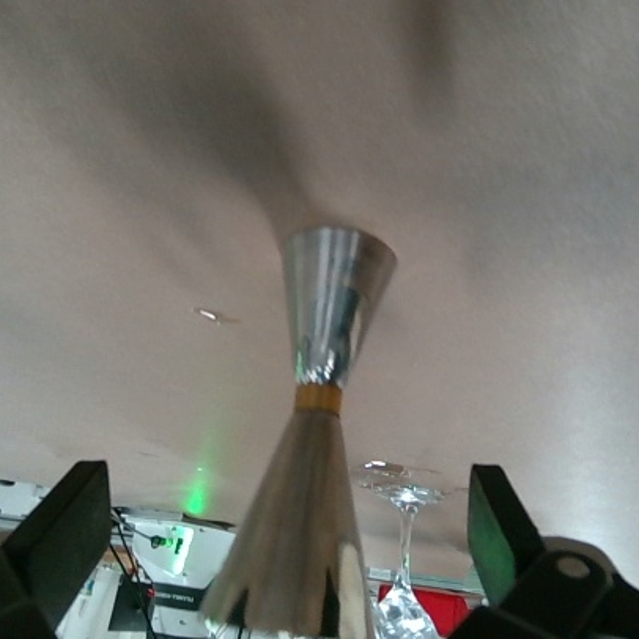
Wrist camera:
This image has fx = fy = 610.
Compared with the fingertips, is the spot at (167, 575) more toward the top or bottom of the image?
bottom
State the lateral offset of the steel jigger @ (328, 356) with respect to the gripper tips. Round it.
right: 1 centimeter
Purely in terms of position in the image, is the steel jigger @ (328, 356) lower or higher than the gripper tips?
higher
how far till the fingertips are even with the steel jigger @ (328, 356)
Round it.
3 centimeters
